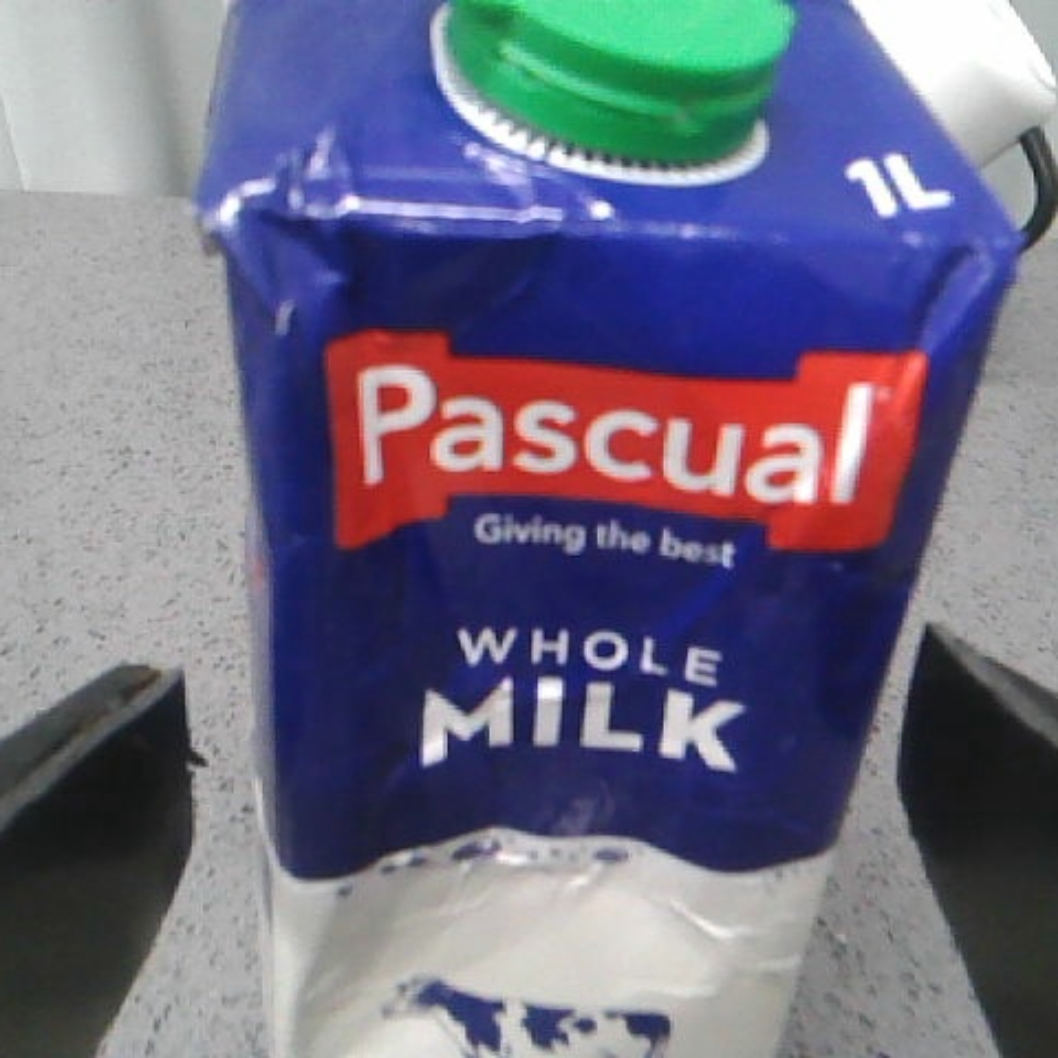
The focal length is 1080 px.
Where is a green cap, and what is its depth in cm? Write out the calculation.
Pixel: (611, 67)
Opposite edges: (470, 83), (772, 83)
Size in the image = 772 - 470 = 302 px
Actual size ≈ 2.6 cm
Depth = focal length × actual size / size in the image = 1080 × 2.6 / 302 = 9.3 cm
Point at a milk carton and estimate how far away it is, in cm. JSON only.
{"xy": [600, 574], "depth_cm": 10.7}
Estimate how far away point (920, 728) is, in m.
0.101
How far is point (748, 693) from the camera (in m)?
0.115
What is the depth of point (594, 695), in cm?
11.6
